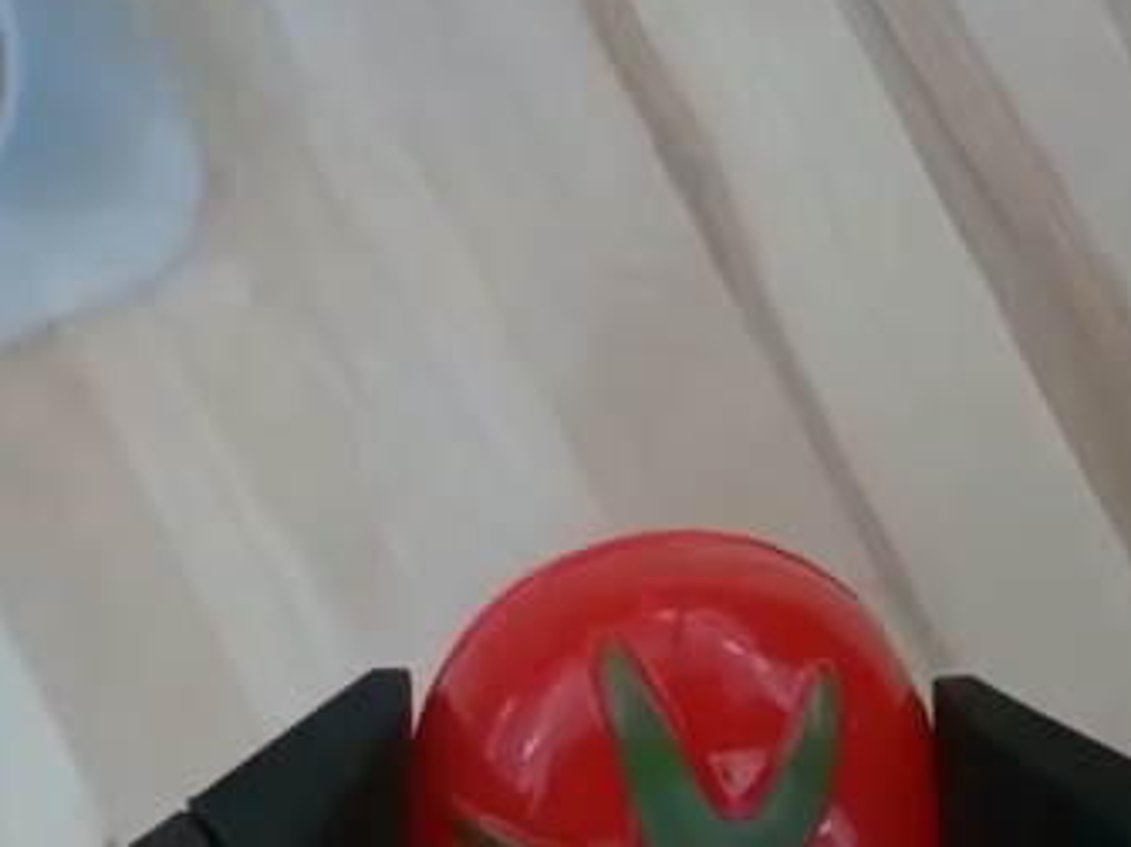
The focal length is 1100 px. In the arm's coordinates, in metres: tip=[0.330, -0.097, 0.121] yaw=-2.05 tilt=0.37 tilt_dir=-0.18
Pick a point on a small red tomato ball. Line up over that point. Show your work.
Small red tomato ball: at (673, 794)
Going straight down, the gripper lands at: (697, 738)
Error right in the picture ≈ -0.001 m
Error up in the picture ≈ -0.002 m
Picture right, in the arm's axes = (cos(yaw), sin(yaw)) = (cos(-2.05), sin(-2.05)) = (-0.461, -0.887)
Picture up, in the arm's axes = (-sin(yaw), cos(yaw)) = (0.887, -0.461)
Move = error right * picture right + error up * picture up = -0.001 * (-0.461, -0.887) + (-0.002) * (0.887, -0.461) = (-0.001, 0.002) m
Goal = tip + move = (0.330, -0.097) + (-0.001, 0.002) = (0.329, -0.095) m
Length of the move = sqrt((-0.001)^2 + 0.002^2) = 0.002 m
Lined up to begin with (within 0.02 m)? 0.002 < 0.02, so yes
